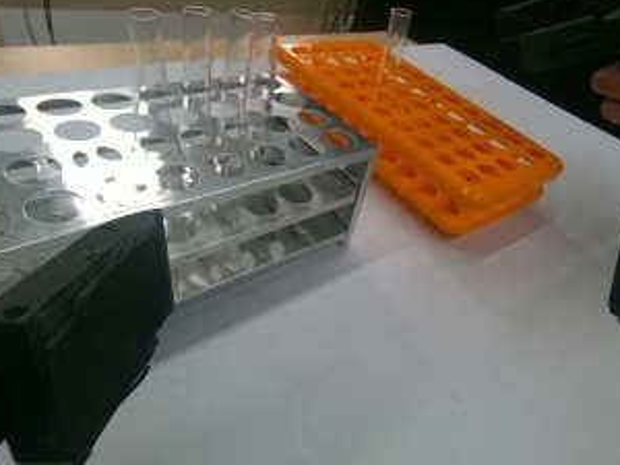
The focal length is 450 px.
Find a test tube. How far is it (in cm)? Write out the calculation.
Location: (143, 17)
Edges: (143, 10), (153, 98)
Apparent size = √((153 − 143)² + (98 − 10)²) = 89 px
Real size ≈ 4.4 cm
Depth = focal length × real size / apparent size = 450 × 4.4 / 89 = 22.2 cm
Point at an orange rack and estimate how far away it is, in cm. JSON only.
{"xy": [463, 166], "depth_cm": 30.9}
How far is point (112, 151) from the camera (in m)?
0.19
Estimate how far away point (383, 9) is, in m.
1.53
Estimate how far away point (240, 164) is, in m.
0.21
